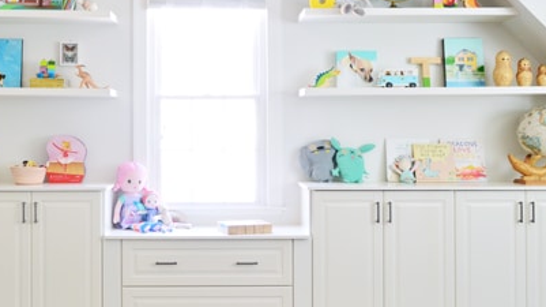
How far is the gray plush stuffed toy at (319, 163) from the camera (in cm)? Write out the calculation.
Endpoints: (317, 140), (317, 182)
Real size ≈ 24.6 cm
Size in pixels = 182 − 140 = 42 px
Focal length ≈ 730 px
Depth = focal length × real size / size in pixels = 730 × 24.6 / 42 = 427.6 cm
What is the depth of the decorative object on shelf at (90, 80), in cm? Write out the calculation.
Endpoints: (76, 65), (100, 88)
Real size ≈ 19.3 cm
Size in pixels = √((100 − 76)² + (88 − 65)²) = 33 px
Depth = focal length × real size / size in pixels = 730 × 19.3 / 33 = 426.9 cm
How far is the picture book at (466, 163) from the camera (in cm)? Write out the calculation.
Endpoints: (466, 140), (466, 181)
Real size ≈ 24.6 cm
Size in pixels = 181 − 140 = 41 px
Depth = focal length × real size / size in pixels = 730 × 24.6 / 41 = 438.0 cm
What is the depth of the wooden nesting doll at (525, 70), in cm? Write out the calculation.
Endpoints: (524, 57), (524, 86)
Real size ≈ 16.7 cm
Size in pixels = 86 − 57 = 29 px
Depth = focal length × real size / size in pixels = 730 × 16.7 / 29 = 420.4 cm
